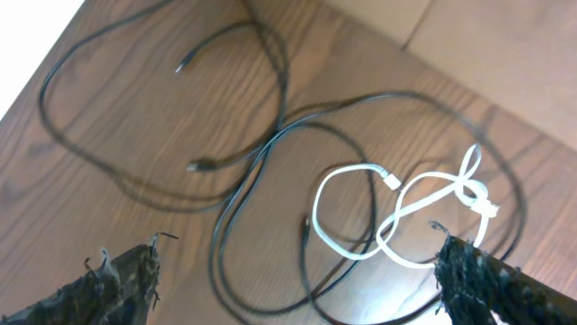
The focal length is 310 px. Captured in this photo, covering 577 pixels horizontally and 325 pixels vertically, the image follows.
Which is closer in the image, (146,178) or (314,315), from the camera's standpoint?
(314,315)

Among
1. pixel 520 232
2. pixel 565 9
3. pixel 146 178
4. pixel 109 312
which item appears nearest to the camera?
pixel 109 312

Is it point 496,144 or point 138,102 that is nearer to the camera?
point 496,144

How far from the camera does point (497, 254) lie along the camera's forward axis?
345 millimetres

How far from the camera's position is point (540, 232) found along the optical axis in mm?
342

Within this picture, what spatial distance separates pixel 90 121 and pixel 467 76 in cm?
48.4

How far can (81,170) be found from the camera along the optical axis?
0.412 meters

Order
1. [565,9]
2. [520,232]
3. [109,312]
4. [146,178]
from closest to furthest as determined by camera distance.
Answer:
[109,312] < [565,9] < [520,232] < [146,178]

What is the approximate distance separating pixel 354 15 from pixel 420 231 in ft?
0.903

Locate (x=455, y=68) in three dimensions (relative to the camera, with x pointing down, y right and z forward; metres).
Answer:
(-0.108, 0.191, 0.348)

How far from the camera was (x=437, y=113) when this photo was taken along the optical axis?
1.199 ft

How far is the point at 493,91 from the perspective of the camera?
34.1 cm

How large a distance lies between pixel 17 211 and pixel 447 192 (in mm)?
564

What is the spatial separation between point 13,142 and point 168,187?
0.244m

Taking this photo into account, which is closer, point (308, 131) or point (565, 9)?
point (565, 9)

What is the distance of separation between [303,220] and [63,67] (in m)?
0.400

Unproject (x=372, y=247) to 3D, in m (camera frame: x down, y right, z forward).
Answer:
(0.100, 0.099, 0.361)

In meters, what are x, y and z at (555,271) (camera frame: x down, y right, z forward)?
(0.122, 0.298, 0.337)

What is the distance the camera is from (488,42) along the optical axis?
28.1 centimetres

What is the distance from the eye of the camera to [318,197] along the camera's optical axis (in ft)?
1.223

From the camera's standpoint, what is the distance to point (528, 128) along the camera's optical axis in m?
0.352

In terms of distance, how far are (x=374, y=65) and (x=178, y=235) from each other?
32.7 centimetres

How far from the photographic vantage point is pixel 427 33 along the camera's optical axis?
0.325 m
